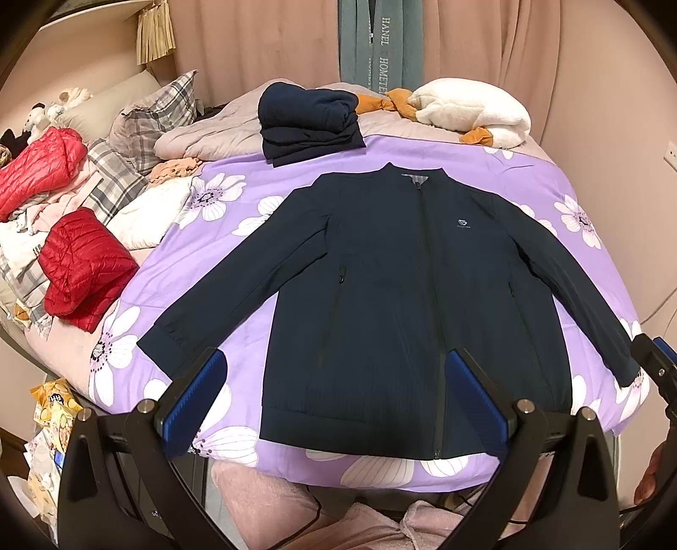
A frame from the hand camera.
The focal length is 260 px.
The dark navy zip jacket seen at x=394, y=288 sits 412 mm from the camera.
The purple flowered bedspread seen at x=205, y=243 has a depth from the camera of 529 mm.
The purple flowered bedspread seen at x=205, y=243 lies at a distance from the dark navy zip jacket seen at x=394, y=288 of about 418 mm.
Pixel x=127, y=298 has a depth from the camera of 429 mm.
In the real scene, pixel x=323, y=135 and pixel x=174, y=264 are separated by 546 mm, point to point.
